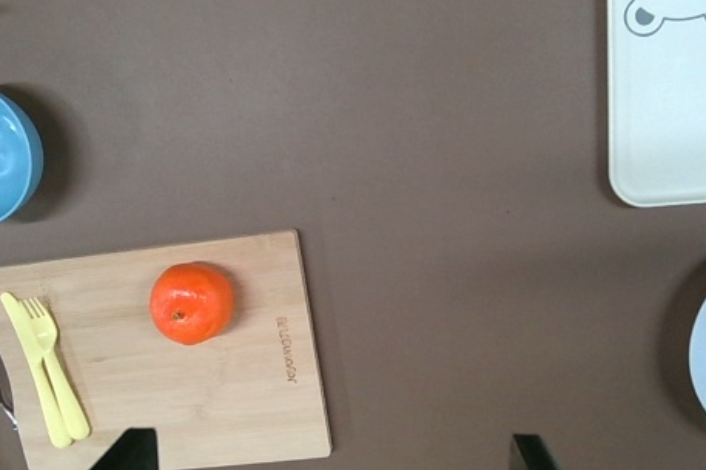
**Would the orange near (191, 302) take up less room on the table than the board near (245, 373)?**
yes

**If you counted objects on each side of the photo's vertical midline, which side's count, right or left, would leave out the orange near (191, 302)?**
right

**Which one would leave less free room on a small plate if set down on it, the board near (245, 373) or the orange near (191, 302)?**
the board

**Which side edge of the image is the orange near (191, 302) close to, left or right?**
left

